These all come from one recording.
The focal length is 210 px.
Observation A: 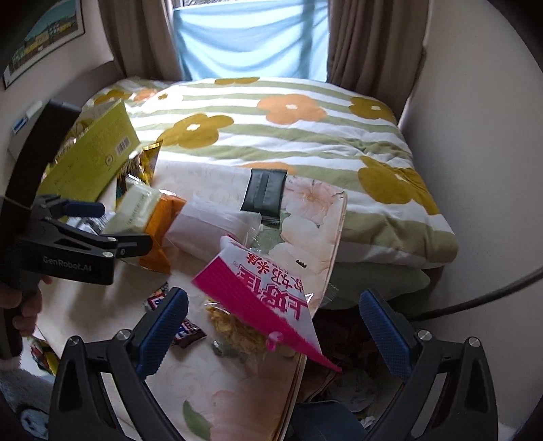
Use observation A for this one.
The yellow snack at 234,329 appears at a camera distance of 16.9 cm.
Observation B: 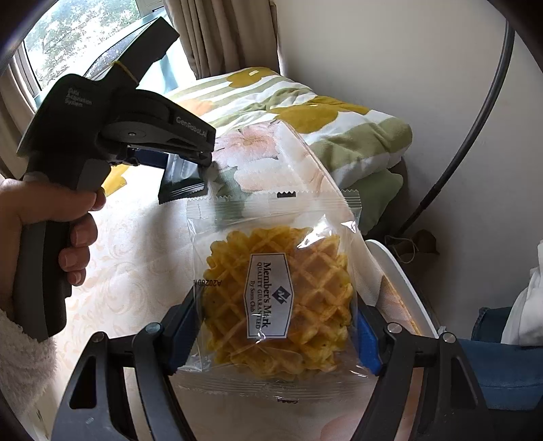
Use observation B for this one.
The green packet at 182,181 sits 17.5 cm from the camera.
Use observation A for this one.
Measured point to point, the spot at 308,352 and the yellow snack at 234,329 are 9.1 cm apart.
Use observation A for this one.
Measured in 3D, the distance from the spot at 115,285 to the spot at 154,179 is 18.3 cm.
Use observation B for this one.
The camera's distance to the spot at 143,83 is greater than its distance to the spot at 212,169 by 68.2 cm.
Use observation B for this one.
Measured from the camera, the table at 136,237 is 16.9 cm away.
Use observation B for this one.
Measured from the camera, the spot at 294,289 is 9.4 cm away.
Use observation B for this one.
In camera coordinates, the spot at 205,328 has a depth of 9.4 cm.
